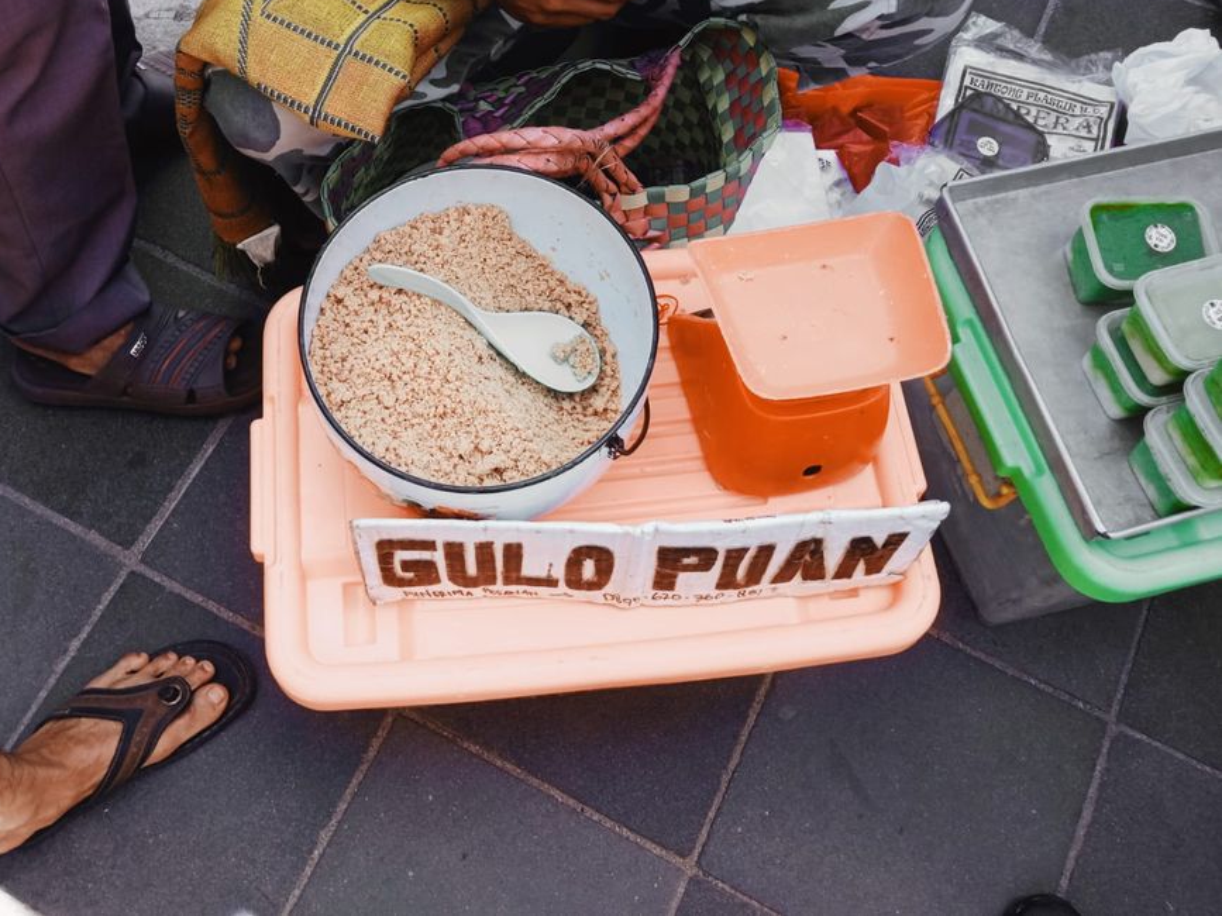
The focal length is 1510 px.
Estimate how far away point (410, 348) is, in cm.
100.9
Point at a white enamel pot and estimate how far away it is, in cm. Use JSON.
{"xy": [563, 248], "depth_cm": 105.8}
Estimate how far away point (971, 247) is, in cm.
109.1
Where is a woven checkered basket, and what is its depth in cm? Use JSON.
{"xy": [601, 134], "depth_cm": 111.0}
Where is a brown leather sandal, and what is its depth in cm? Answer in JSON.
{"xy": [159, 368], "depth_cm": 133.1}
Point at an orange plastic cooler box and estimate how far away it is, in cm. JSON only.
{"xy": [546, 634], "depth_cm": 103.2}
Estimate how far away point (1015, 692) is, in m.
1.26
